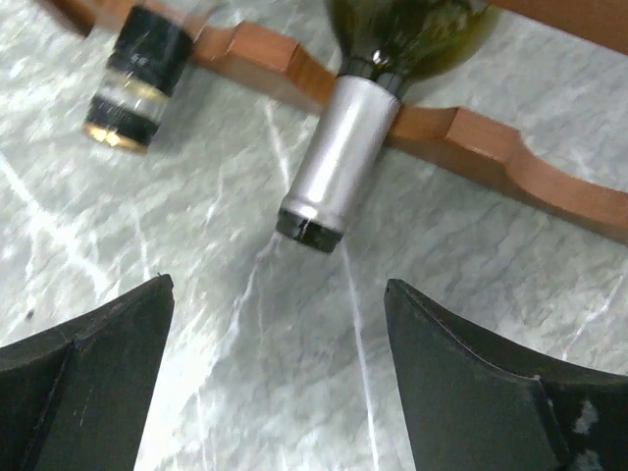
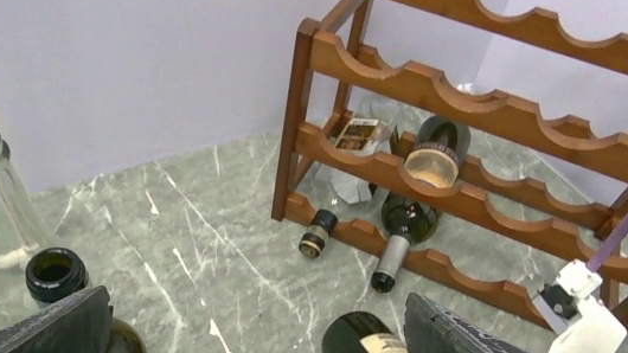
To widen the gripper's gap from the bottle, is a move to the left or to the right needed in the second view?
right

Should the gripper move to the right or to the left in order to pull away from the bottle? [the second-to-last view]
right

